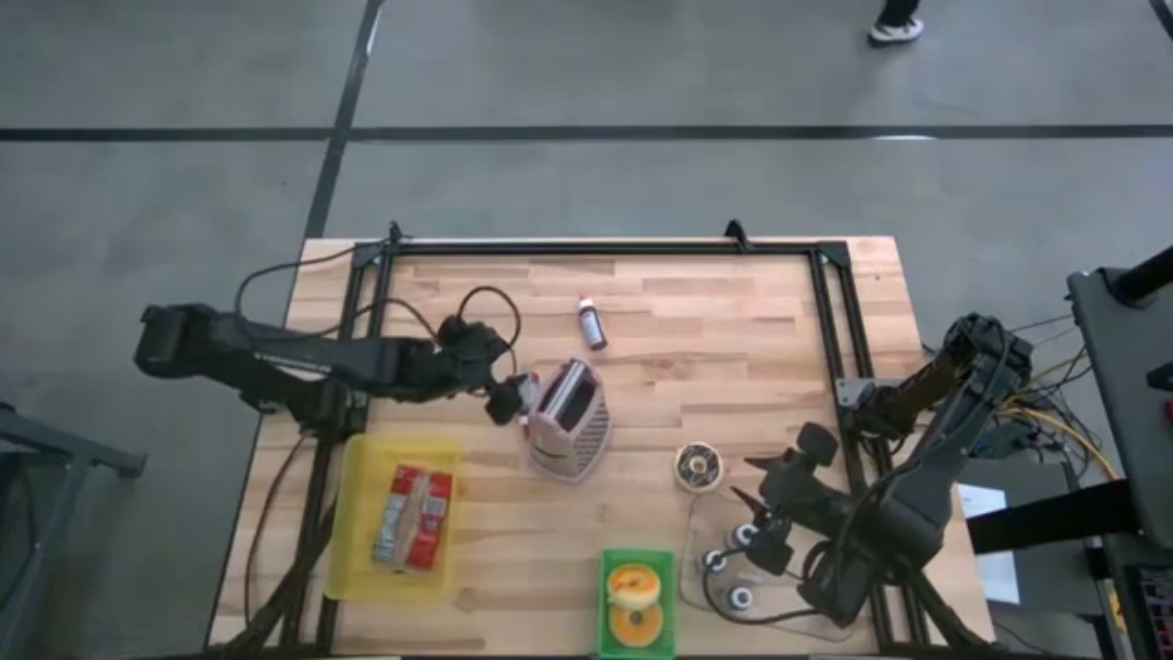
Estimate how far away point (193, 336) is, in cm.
71.4
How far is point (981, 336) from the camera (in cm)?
66.1
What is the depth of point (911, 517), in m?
0.562
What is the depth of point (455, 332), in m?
0.906
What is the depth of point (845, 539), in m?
0.608
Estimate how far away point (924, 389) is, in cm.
78.5
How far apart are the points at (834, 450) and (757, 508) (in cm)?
12.5
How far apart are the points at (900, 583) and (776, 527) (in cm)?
15.5
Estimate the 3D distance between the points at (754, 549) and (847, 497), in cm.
12.3
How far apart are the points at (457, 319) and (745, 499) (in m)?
0.496
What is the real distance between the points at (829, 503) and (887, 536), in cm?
9.9
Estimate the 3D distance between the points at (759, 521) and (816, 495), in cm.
8.3
